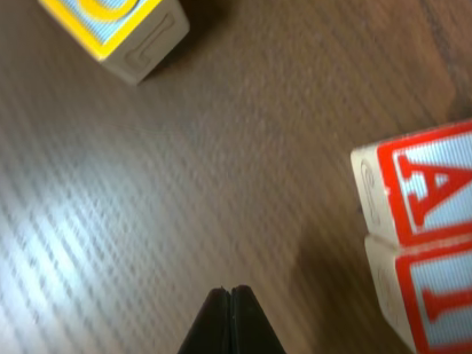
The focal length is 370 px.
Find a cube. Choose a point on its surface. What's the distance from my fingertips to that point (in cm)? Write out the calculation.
Where the fingertips would meet: pixel (223, 316), depth: about 9.5 cm
Cube: pixel (427, 172), depth: about 9.9 cm
Forward = object depth - fingertip depth = 9.9 - 9.5 = 0.4 cm
Right of the fingertips: about 5.4 cm
Down from the fingertips: about -3.7 cm
Straight-line distance = sqrt(forward^2 + right^2 + down^2) = sqrt(0.4^2 + 5.4^2 + (-3.7)^2) = 6.6 cm
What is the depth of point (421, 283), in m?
0.10
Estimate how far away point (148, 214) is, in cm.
13.8
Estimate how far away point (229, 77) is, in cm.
13.4
